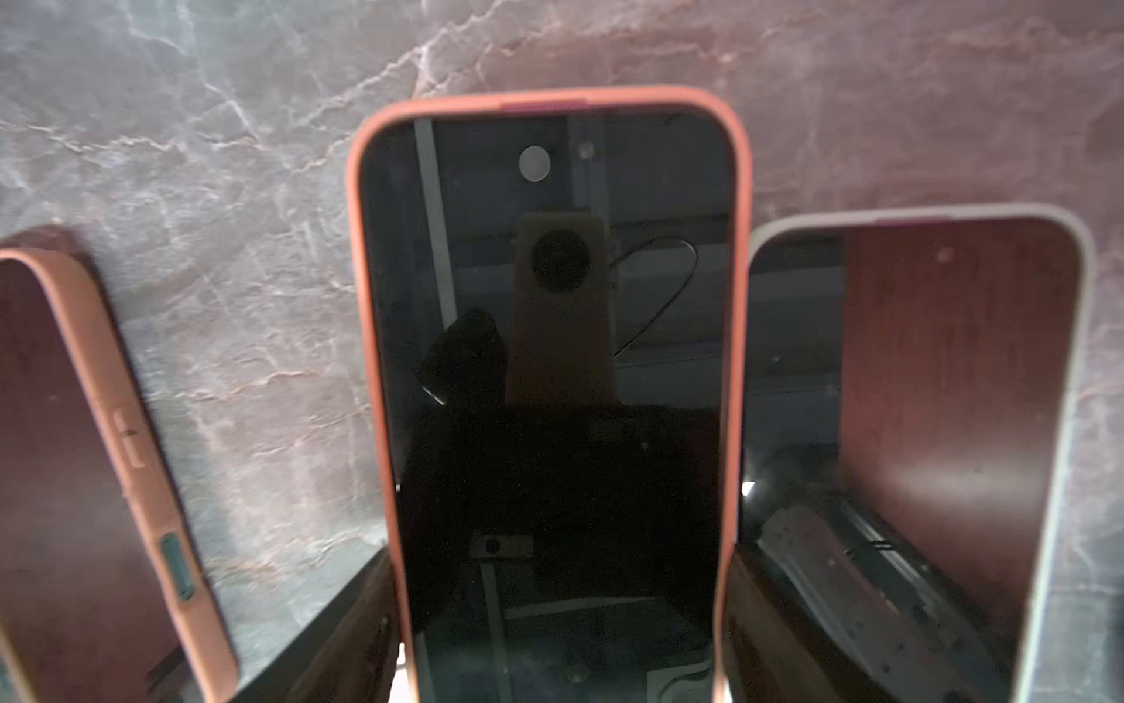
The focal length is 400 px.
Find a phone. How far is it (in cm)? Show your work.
Location: (610, 364)
Opposite edges: (371, 396), (741, 392)
Size in the image = sqrt((741 - 371)**2 + (396 - 392)**2) = 370 px
Real size ~ 7.5 cm
Distance from the camera = focal length * real size / size in the image = 400 * 7.5 / 370 = 8.1 cm
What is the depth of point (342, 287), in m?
0.11
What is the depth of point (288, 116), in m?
0.11
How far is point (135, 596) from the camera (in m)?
0.12
